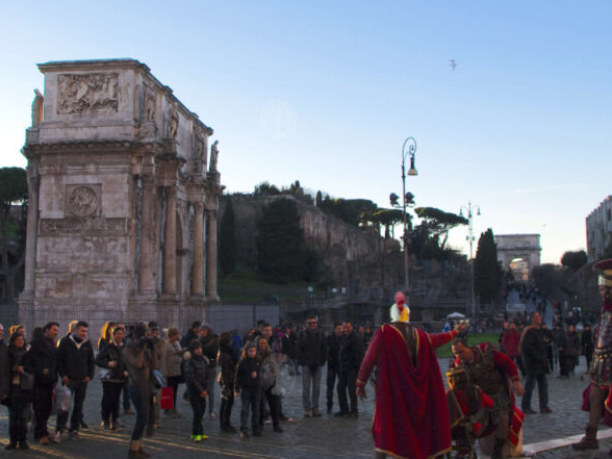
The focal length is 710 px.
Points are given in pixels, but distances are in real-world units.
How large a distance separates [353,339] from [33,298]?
16948 millimetres

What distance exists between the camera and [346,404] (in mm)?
12220

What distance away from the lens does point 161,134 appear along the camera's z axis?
28429 mm

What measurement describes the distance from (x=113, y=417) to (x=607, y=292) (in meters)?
7.43

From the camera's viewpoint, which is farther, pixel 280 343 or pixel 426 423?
pixel 280 343

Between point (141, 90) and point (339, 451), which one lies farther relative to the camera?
point (141, 90)

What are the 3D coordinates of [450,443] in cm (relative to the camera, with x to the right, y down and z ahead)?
(130, 195, 647)

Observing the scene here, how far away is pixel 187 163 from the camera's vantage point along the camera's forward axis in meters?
31.4

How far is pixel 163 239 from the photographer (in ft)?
93.2

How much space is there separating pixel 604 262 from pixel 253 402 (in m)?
5.26

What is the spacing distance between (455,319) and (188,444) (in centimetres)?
2274

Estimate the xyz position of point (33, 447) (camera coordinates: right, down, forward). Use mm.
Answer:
(-3613, 2886, 9271)

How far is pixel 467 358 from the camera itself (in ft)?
23.8

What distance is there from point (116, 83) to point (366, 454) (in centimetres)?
2069

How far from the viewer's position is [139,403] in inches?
330

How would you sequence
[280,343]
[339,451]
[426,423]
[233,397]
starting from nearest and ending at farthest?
[426,423], [339,451], [233,397], [280,343]

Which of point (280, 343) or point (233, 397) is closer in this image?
point (233, 397)

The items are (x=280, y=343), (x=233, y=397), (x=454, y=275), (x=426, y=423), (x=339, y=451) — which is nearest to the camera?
(x=426, y=423)

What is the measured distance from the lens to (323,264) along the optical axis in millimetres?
74979

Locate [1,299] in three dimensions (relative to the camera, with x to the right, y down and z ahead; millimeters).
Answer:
(-22000, 5035, 50644)

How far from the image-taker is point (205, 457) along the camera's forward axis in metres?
8.49

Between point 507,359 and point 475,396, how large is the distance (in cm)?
58

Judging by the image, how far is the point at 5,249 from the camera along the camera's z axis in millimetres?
46555
